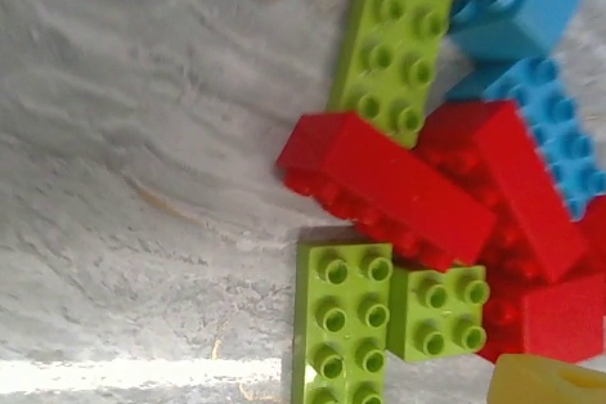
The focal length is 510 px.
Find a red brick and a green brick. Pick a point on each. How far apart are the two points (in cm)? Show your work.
Red brick: at (385, 187), depth ≈ 14.5 cm
Green brick: at (340, 332), depth ≈ 16.5 cm
Offset in the image plane ≈ 4.8 cm
Depth offset = 16.5 − 14.5 = 2.0 cm
Straight-line distance = √(offset in the image plane² + depth offset²) = √(4.8² + 2.0²) = 5.2 cm
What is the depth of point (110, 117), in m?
0.149
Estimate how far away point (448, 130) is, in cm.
16.6
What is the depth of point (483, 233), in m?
0.158
